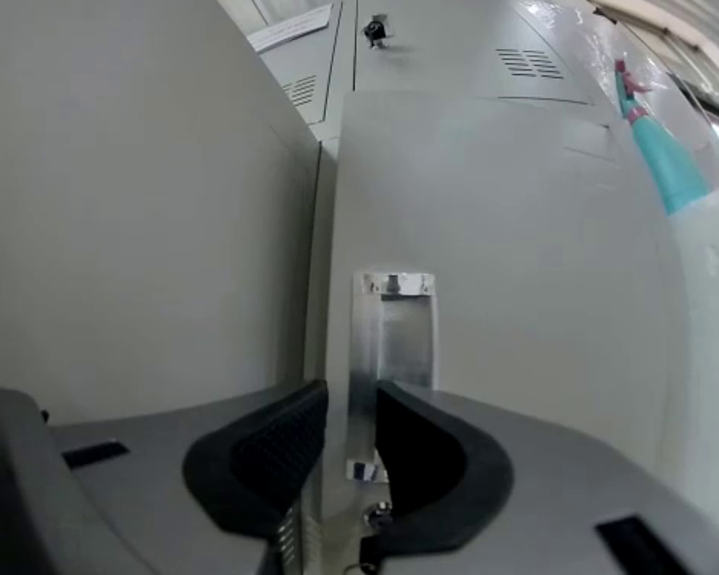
What distance separates pixel column 343, row 73 from the camera? (Unit: centimetres)
=> About 21 centimeters.
In terms of distance from the camera, does pixel column 248, row 251 exceed pixel column 306, row 275?
=> No.
i need the depth for pixel column 326, row 189
(Unit: centimetres)
=> About 18 centimeters.
the depth at pixel column 215, row 114? (Unit: centimetres)
=> About 8 centimeters.
How far do you reckon pixel column 326, row 189 is from pixel column 215, row 114? (Unit: centimetres)
=> About 11 centimeters.
Range to pixel column 268, row 322? (Unit: centimetres)
=> About 13 centimeters.
camera to pixel column 404, row 397 distance pls
(Unit: centimetres)
=> About 9 centimeters.
